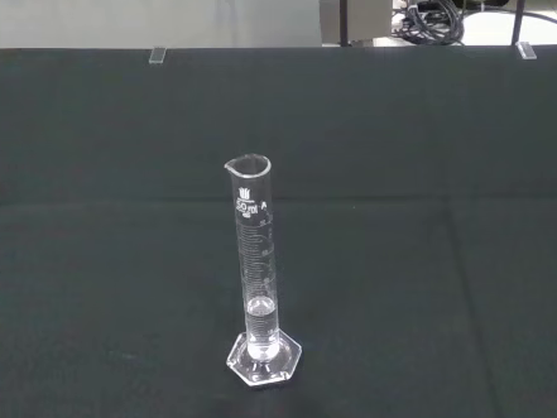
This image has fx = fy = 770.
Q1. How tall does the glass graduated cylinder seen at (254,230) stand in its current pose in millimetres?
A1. 167 millimetres

